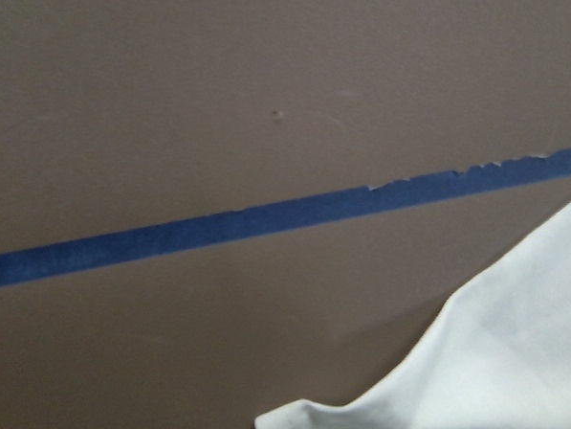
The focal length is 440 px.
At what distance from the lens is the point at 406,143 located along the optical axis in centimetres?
15.2

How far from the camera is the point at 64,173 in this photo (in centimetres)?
13.8

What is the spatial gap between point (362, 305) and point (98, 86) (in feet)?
0.364

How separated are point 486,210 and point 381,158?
0.043 metres

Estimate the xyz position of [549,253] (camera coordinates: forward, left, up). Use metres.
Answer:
(0.161, -0.096, -0.014)

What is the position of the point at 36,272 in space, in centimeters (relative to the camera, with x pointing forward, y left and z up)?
(13.8, 7.7, -1.8)

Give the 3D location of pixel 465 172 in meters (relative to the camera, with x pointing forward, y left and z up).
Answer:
(0.156, -0.063, 0.015)

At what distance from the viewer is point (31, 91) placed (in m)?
0.136

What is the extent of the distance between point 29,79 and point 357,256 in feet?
0.386

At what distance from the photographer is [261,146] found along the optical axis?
0.146 m

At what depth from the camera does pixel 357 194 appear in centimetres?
15.1

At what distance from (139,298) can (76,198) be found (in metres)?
0.037

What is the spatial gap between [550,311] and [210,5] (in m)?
0.159

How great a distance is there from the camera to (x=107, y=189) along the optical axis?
0.140 meters

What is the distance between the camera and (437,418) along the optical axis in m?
0.154

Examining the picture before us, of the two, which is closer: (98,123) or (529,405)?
(98,123)

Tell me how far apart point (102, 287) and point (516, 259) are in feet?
0.467

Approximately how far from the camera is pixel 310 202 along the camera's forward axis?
0.489ft

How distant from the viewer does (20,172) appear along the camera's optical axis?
136 millimetres
